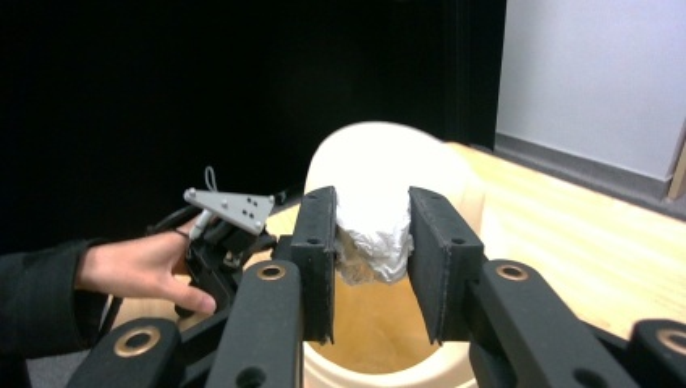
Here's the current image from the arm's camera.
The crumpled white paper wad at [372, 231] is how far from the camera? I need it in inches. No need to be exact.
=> 4 in
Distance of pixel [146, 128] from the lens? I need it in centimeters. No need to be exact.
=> 90 cm
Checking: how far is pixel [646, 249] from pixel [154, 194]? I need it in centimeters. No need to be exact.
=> 103 cm
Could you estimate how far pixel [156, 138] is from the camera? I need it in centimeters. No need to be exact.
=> 92 cm
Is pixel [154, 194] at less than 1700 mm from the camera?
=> yes
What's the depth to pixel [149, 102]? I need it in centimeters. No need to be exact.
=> 88 cm
